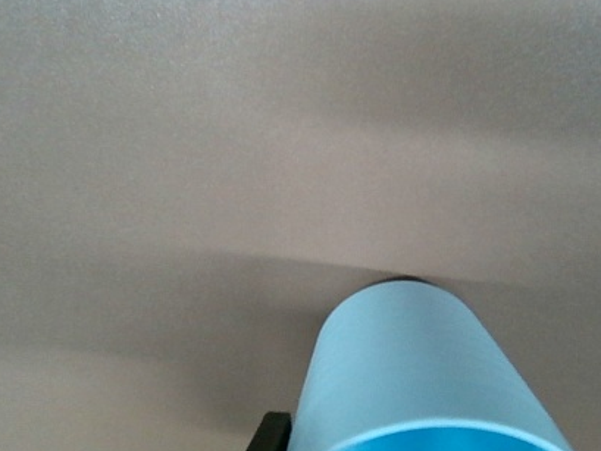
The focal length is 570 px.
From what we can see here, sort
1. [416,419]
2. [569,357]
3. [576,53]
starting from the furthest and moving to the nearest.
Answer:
1. [569,357]
2. [576,53]
3. [416,419]

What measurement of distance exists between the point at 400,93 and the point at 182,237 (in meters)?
0.084

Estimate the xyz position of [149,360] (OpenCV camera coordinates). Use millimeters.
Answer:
(-56, 50, 212)

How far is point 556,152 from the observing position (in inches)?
6.56

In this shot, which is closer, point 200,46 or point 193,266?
point 200,46

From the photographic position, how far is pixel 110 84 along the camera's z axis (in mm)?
176

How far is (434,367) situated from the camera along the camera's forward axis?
124mm

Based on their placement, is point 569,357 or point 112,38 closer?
point 112,38

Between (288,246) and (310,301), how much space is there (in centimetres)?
2.2

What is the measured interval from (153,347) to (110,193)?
0.060 meters

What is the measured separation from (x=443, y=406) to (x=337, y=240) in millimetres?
84

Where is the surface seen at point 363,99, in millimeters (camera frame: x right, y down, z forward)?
(19, -37, 168)

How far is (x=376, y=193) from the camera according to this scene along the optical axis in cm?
17.8

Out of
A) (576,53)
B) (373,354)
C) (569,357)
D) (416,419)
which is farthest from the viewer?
(569,357)

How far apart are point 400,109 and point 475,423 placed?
0.095 m

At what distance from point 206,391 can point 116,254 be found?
0.062m

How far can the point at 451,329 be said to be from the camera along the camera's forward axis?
14.9 cm

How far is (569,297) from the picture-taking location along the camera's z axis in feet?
0.600

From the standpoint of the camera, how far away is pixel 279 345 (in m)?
0.203

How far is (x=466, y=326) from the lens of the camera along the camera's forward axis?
0.156 m

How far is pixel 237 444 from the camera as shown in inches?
8.78

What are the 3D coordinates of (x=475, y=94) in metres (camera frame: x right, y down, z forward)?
(0.050, -0.038, 0.164)
